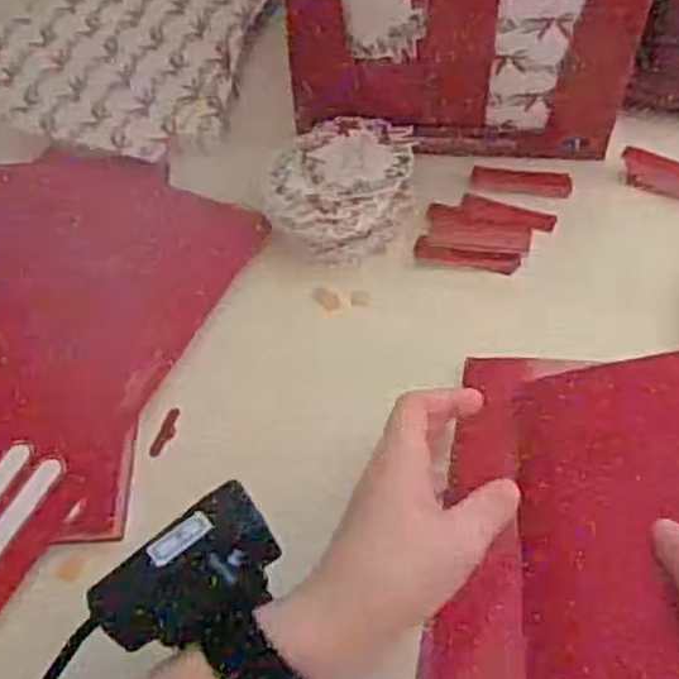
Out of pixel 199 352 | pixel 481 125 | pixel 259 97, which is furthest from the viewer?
pixel 259 97

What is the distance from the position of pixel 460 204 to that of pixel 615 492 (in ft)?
0.74

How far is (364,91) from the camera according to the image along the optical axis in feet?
1.70

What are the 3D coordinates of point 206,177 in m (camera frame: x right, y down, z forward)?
(-0.087, -0.106, 0.562)

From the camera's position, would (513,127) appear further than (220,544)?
Yes

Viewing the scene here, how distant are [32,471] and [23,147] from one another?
232 millimetres

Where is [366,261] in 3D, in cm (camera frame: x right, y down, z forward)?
(1.6, -4.7, 50.7)

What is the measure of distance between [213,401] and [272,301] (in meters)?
0.07

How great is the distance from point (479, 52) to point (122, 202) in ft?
0.75

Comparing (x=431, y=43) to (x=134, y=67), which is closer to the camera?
(x=431, y=43)

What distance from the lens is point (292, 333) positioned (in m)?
0.48

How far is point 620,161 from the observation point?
54.2cm

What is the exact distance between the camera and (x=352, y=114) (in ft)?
1.74

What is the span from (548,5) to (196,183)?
0.793 ft

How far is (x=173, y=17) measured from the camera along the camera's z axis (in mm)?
634

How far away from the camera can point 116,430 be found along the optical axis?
1.464ft

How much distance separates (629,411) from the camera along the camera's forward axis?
39.0 centimetres

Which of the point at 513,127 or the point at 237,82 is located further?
the point at 237,82

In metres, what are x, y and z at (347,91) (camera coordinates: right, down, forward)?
(0.005, -0.151, 0.519)

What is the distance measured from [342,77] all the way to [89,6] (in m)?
0.25

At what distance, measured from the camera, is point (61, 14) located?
63.6 cm

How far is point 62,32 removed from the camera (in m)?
0.63

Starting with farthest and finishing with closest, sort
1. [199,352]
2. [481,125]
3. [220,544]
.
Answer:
[481,125] → [199,352] → [220,544]
